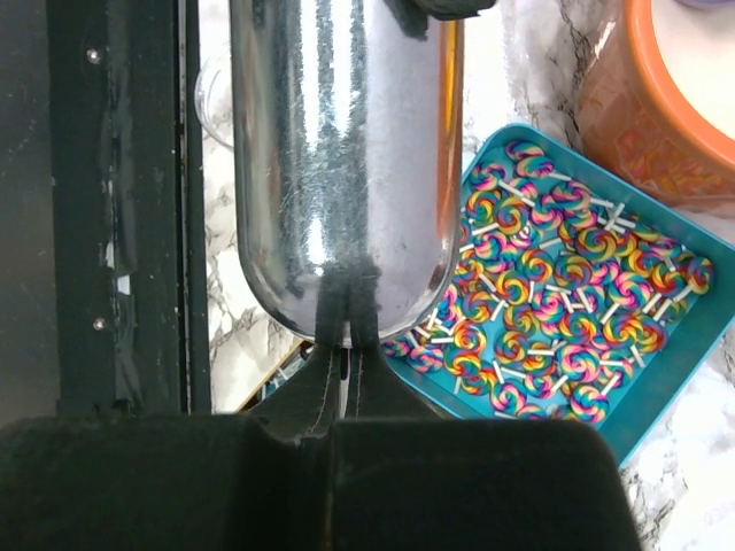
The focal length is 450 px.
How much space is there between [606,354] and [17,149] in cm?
53.6

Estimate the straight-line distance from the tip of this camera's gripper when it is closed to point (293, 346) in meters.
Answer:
0.232

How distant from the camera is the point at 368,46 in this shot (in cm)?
9.1

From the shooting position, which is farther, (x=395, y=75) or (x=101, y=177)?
(x=101, y=177)

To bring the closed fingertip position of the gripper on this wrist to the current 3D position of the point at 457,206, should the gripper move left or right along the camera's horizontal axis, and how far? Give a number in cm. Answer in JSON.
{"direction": "right", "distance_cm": 2.8}

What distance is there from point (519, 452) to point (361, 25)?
0.087m

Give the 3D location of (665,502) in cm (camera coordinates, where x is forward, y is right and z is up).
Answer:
(32.6, 21.6, -16.4)

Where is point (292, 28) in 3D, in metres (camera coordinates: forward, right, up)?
(0.092, -0.016, 0.051)

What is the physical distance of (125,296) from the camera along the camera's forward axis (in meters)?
0.401

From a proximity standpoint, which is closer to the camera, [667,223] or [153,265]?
[667,223]

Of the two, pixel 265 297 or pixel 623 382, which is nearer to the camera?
pixel 265 297

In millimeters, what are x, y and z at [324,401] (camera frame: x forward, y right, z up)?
(85, -9, -23)

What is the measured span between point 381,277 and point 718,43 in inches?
12.41

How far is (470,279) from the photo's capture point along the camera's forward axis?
0.330 metres

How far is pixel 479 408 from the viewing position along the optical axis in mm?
342

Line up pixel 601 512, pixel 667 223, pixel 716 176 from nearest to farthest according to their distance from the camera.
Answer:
1. pixel 601 512
2. pixel 716 176
3. pixel 667 223

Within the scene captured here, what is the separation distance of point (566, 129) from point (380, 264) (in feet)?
0.964

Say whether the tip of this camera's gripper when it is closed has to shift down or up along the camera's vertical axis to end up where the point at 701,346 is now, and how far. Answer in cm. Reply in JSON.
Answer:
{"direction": "down", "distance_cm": 2.3}

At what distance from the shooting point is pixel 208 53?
0.383m

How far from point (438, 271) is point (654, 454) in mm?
319

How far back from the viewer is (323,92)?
0.093m

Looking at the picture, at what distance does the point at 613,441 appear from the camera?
299mm

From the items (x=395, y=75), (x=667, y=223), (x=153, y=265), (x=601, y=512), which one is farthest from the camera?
(x=153, y=265)

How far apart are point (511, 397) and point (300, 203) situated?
0.285m

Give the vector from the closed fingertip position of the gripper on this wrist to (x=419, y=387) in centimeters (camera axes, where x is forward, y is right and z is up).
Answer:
(17.7, 4.1, -5.9)

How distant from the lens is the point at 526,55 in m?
0.336

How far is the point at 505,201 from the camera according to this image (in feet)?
1.056
